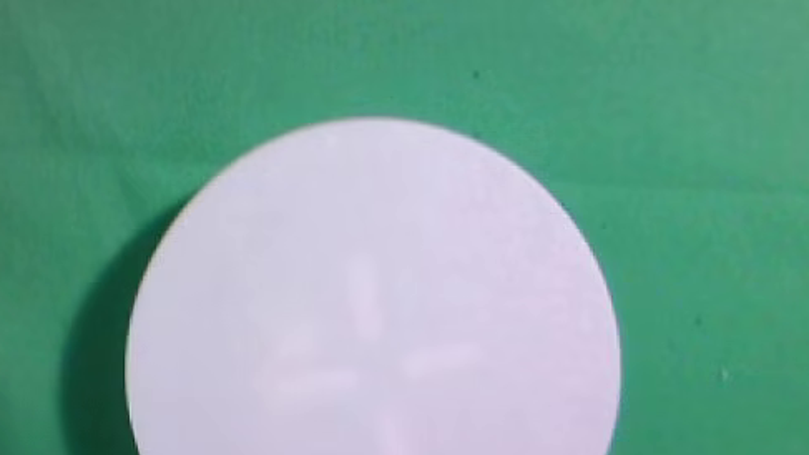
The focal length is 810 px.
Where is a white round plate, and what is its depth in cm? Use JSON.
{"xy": [372, 303], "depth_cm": 20.1}
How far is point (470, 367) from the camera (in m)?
0.200
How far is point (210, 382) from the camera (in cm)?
19.8
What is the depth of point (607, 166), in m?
0.204
